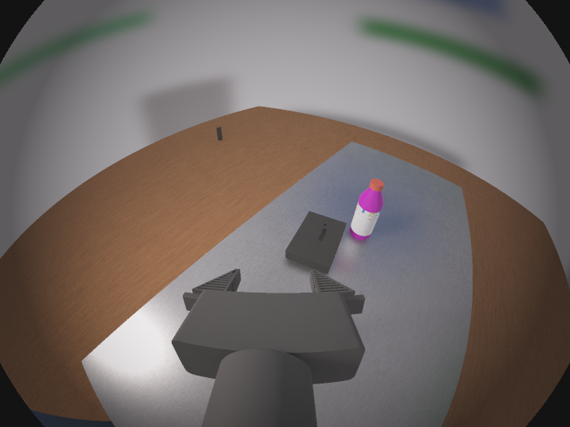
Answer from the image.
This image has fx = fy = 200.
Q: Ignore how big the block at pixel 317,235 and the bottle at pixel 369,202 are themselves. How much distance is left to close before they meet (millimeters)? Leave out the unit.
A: 15
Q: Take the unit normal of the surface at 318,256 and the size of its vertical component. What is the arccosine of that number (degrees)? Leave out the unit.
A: 0
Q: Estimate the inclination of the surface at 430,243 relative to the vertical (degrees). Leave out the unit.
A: 90
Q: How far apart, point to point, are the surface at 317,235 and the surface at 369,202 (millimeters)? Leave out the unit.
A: 137
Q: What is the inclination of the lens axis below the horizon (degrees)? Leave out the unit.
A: 42
